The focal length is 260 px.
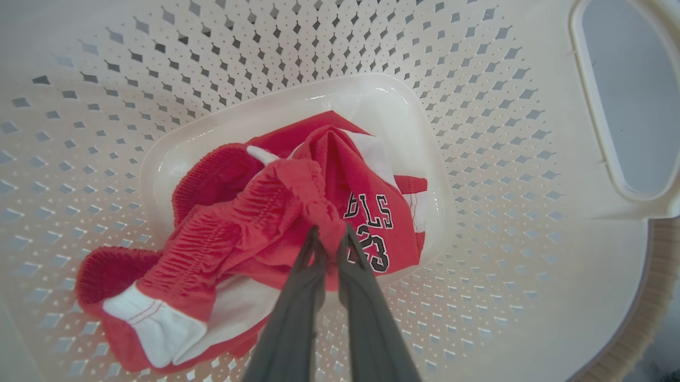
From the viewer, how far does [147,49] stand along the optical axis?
4.62 inches

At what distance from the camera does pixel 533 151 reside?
0.469 ft

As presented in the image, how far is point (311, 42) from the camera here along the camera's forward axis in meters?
0.161

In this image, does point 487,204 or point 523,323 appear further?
point 487,204

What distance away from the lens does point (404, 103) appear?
0.210 metres

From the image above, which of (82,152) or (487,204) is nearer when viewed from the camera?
(82,152)

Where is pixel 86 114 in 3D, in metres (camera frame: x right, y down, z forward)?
(-0.128, -0.037, 0.127)

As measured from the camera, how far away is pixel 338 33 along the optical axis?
16.0 centimetres

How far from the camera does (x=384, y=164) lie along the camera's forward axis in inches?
7.02

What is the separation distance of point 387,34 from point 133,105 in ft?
0.514

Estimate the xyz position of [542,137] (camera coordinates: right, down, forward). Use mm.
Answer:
(110, -26, 136)

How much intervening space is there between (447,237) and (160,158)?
0.220 metres

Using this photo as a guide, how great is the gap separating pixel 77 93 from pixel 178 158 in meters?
0.076

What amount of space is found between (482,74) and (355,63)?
8.6cm

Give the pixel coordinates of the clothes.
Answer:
(239, 212)

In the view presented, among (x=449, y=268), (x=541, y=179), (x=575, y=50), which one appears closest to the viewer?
(x=575, y=50)

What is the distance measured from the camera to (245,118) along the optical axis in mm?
195

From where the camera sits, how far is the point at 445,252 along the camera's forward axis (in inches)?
7.82
